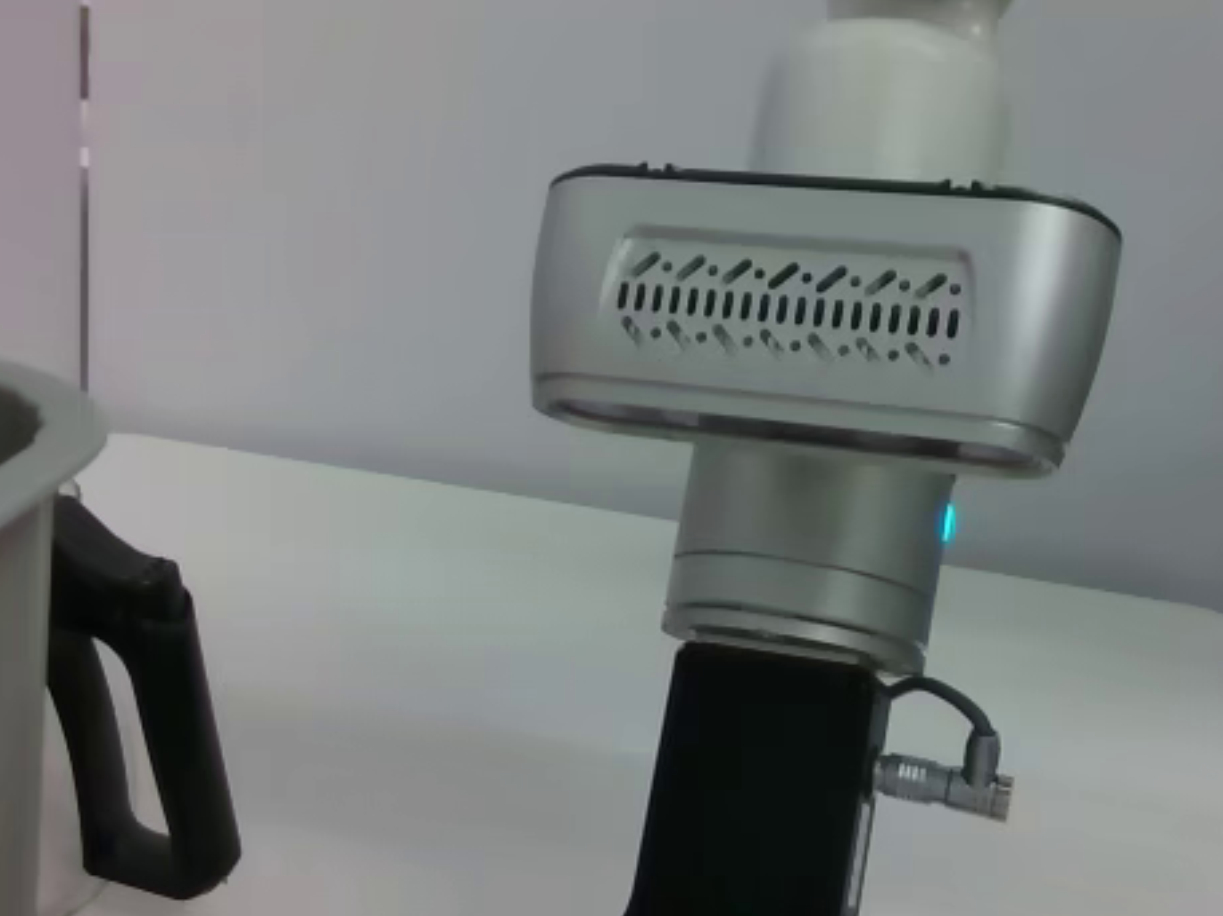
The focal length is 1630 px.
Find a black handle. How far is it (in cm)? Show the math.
Position in the image: (124, 598)
Edge pixels: (95, 519), (170, 894)
Apparent size = sqrt((170 - 95)**2 + (894 - 519)**2) = 382 px
Actual size ~ 10.2 cm
Distance from the camera = focal length * actual size / apparent size = 1630 * 10.2 / 382 = 43.5 cm
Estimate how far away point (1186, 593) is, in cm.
80.8
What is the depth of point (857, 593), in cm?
30.5
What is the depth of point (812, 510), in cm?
30.4
